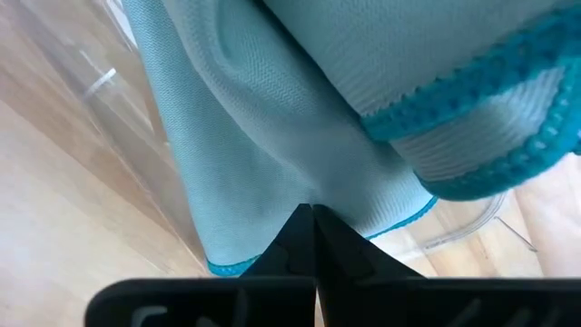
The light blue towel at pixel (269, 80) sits 51 mm from the gripper's fingertips.
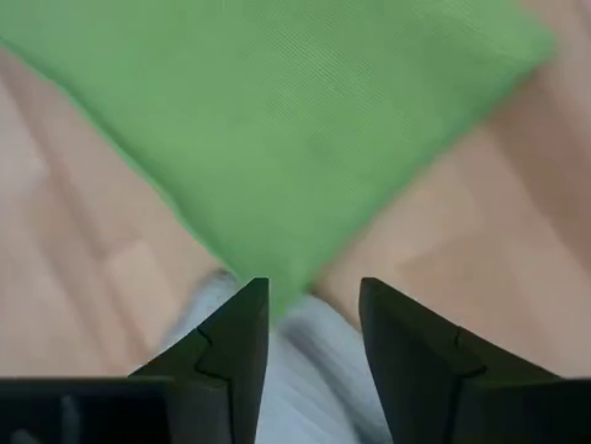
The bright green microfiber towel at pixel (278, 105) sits 131 mm from the gripper's fingertips.
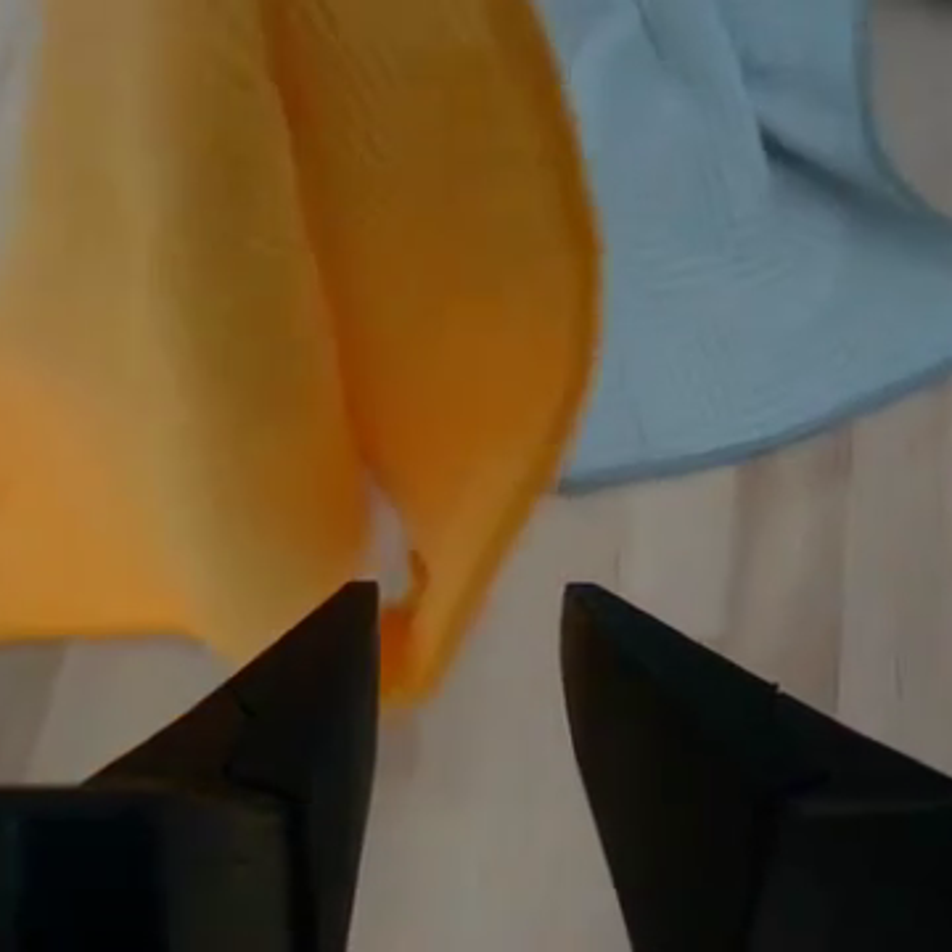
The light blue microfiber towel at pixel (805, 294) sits 333 mm from the gripper's fingertips.
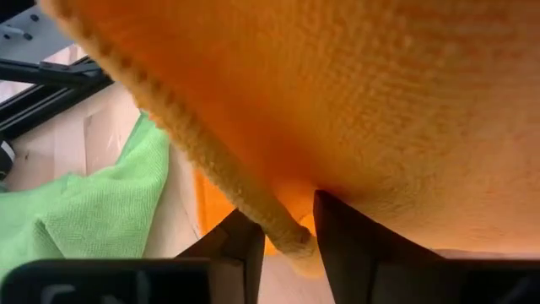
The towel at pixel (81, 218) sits 192 mm from the gripper's fingertips.
